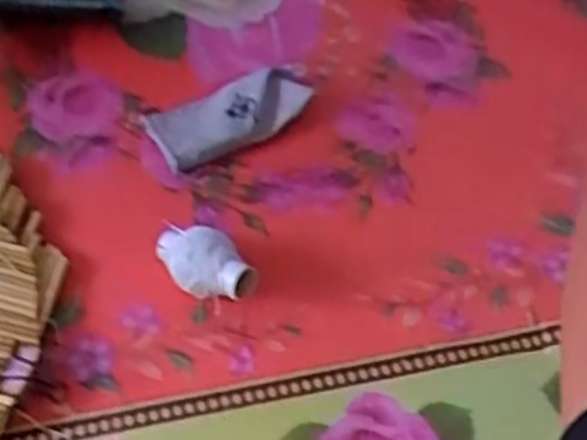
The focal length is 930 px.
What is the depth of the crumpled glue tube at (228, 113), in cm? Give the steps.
Opposite edges: (158, 147), (309, 86)
Physical size ≈ 16.6 cm
Apparent size = √((309 - 158)² + (147 - 86)²) = 163 px
Distance = focal length · physical size / apparent size = 930 · 16.6 / 163 = 94.7 cm
